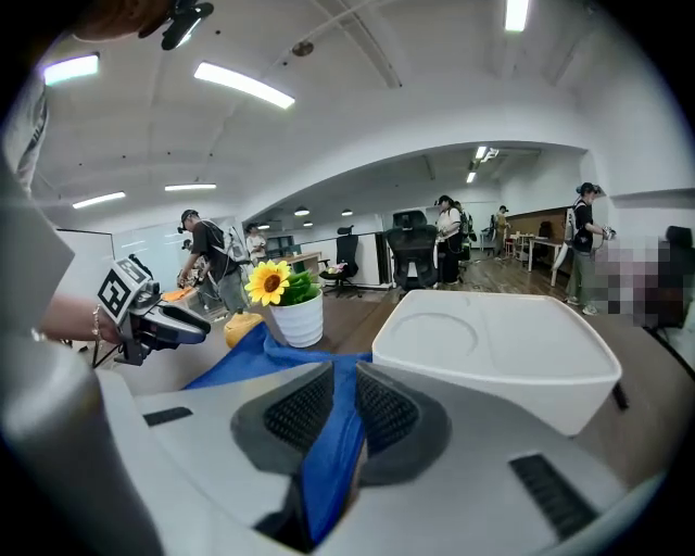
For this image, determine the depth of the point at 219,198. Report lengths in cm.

379.2

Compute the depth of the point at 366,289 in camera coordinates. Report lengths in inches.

113.4

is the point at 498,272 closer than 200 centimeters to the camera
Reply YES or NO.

NO

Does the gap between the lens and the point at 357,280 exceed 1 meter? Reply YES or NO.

YES

